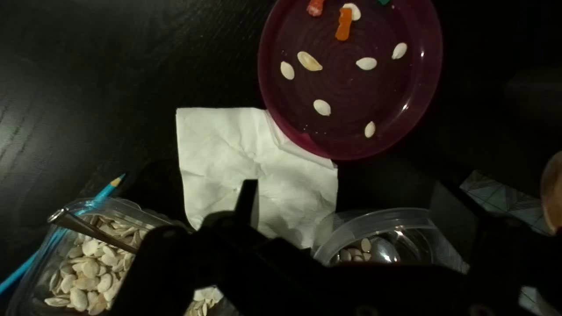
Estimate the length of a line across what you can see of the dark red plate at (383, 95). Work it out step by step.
Physical size ≈ 13.2 cm
Edges: (350, 31), (350, 159)
Apparent size = 159 − 31 = 128 px
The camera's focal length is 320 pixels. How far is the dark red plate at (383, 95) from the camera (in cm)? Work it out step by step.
Depth = focal length × physical size ÷ apparent size = 320 × 13.2 ÷ 128 = 33.0 cm
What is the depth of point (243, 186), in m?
0.149
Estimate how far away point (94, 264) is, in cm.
30.2
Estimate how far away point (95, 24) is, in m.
0.278
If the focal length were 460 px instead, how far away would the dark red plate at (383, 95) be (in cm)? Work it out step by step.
Depth = focal length × physical size ÷ apparent size = 460 × 13.2 ÷ 128 = 47.4 cm
